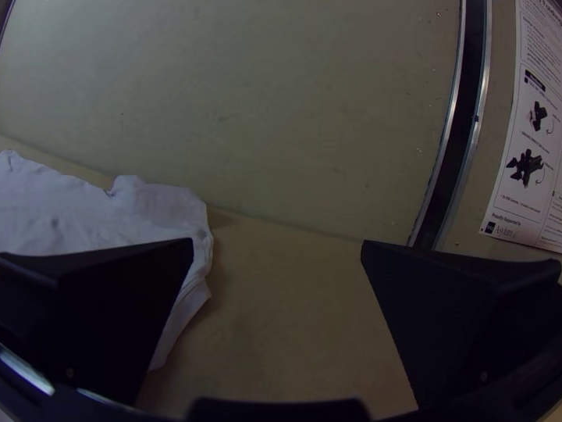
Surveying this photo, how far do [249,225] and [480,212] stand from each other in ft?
1.970

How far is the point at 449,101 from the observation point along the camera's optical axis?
50.7 centimetres

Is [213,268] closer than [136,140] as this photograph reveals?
Yes

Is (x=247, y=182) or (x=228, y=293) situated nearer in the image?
(x=228, y=293)

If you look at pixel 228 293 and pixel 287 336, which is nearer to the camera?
pixel 287 336

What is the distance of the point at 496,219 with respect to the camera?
22.94 inches

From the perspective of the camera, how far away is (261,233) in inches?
19.72

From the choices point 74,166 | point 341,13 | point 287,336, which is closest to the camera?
point 287,336

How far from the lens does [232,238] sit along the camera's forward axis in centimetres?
44.7

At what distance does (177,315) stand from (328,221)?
41.0cm

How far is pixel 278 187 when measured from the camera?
1.851 ft

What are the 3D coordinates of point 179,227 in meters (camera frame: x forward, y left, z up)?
(0.397, 0.157, -0.028)

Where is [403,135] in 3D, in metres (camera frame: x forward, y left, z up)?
(0.533, -0.271, 0.160)

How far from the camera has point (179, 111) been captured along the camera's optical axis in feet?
1.697

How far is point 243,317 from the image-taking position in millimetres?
277

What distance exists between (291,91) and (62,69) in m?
0.638

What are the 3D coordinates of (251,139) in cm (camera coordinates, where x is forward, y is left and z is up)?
(53.6, 6.0, 14.6)

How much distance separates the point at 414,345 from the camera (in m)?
0.070

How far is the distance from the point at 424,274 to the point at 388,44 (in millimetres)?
589

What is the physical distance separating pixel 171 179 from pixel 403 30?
0.632 meters

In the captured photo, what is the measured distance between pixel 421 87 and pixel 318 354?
56.5 centimetres

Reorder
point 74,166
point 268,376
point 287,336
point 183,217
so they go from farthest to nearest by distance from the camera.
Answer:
point 74,166
point 183,217
point 287,336
point 268,376

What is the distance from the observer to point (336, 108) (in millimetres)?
518
